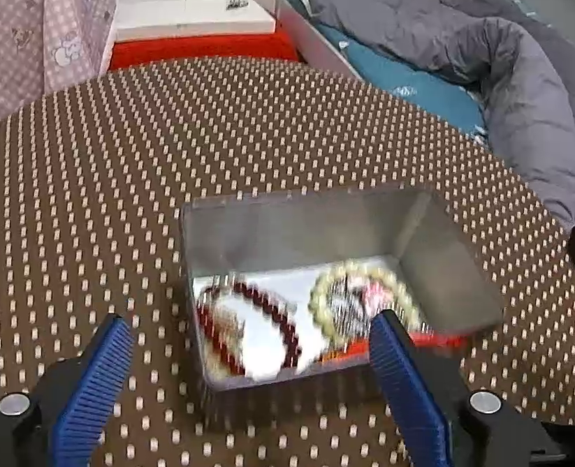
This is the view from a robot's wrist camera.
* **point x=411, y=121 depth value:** 16.3 in
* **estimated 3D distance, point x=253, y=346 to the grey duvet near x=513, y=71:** 38.1 in
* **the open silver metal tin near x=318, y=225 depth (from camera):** 9.2 in
